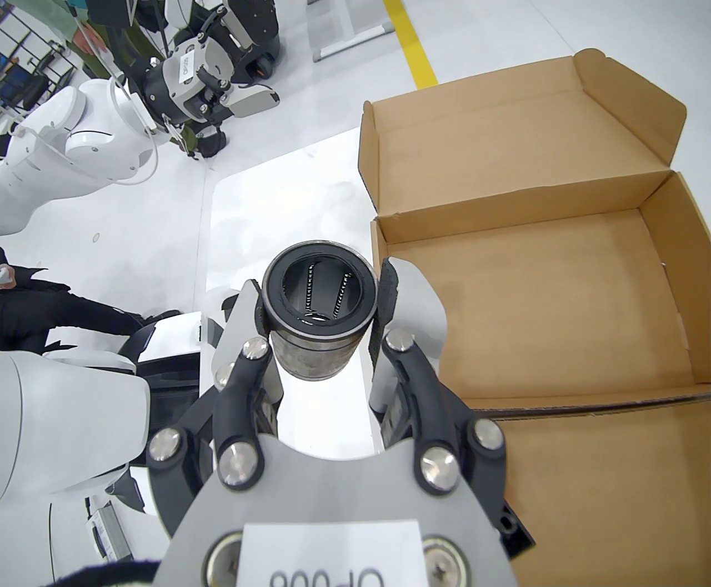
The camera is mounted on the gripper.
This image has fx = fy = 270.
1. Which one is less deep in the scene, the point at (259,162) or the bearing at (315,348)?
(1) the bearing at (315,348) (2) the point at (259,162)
1
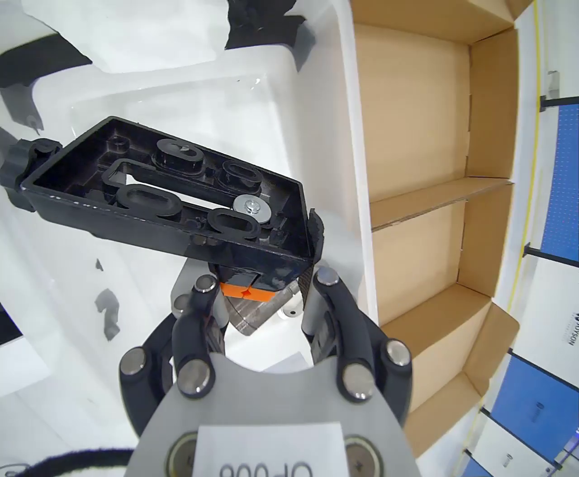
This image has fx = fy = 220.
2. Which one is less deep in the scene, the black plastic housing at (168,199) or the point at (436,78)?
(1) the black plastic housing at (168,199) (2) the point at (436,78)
1
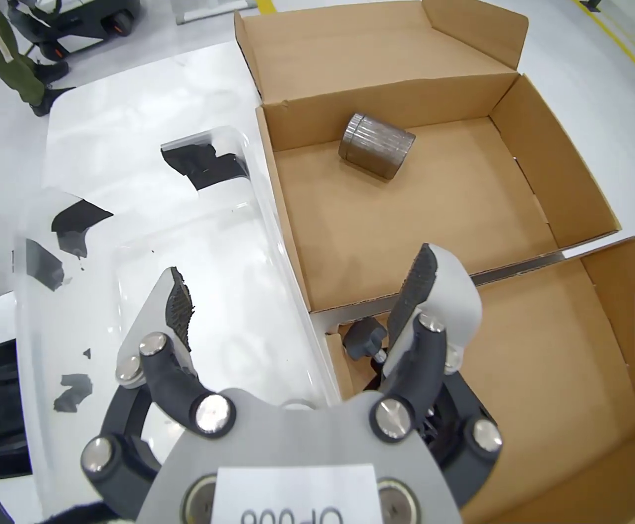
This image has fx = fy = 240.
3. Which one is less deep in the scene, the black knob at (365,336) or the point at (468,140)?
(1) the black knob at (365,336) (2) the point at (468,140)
1
